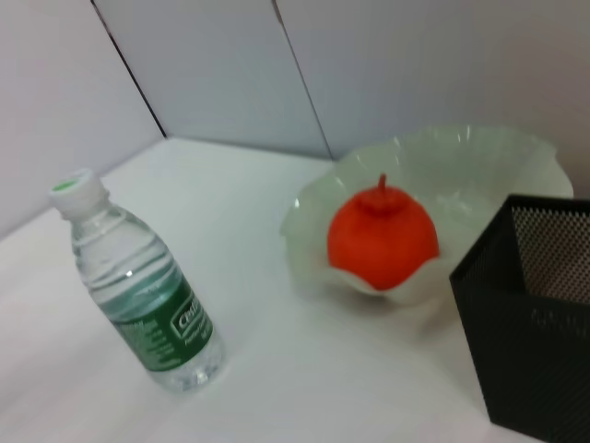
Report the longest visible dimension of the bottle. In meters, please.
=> approximately 0.179m
